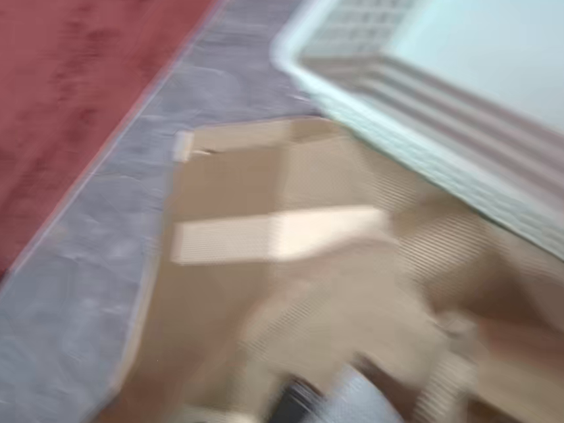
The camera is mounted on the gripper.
Judge whether the point at (403, 370) lies more than 600 mm away from the camera. Yes or no?
Answer:
no
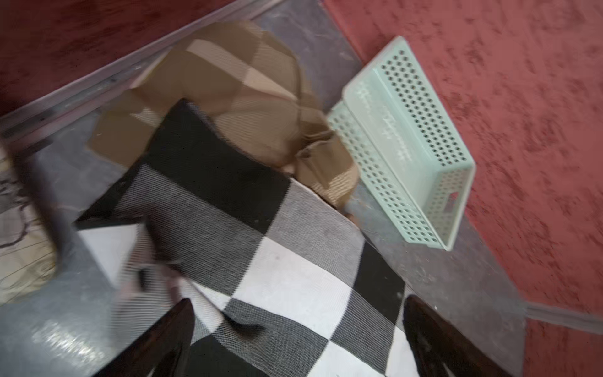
Judge whether the point at (220, 315) lies more than 100 mm away from the camera. Yes or no?
Answer:
yes
